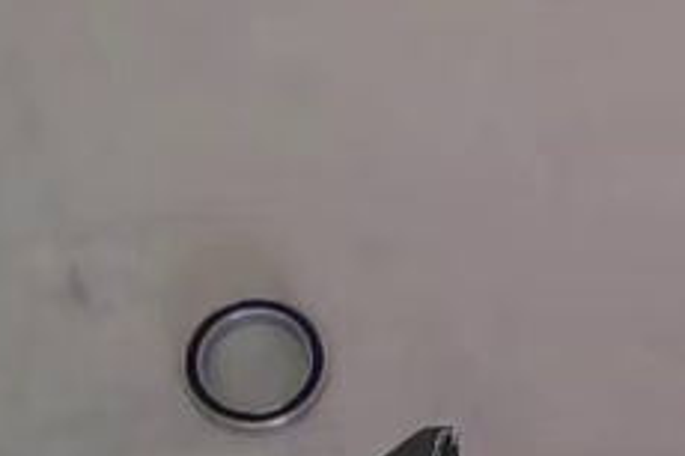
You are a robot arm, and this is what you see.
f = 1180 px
Can I get the width of the washer? A rough figure will do.

2 centimeters

How far does the washer lie from the point of view of this shot? A rough figure will do.

17 centimeters

